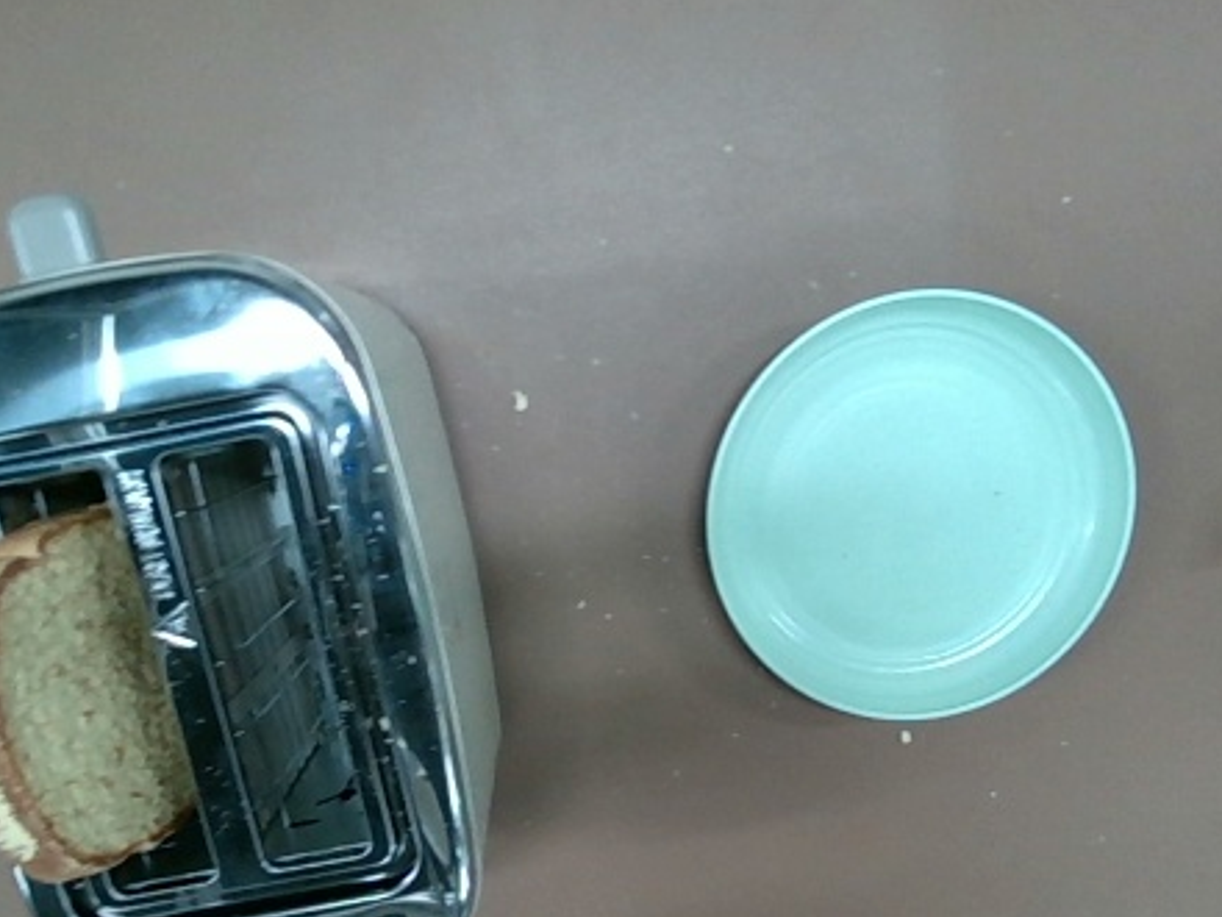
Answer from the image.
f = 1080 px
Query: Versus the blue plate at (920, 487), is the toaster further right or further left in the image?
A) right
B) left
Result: B
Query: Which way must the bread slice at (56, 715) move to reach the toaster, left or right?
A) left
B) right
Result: B
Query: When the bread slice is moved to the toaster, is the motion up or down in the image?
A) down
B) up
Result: B
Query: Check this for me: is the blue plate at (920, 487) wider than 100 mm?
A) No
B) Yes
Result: B
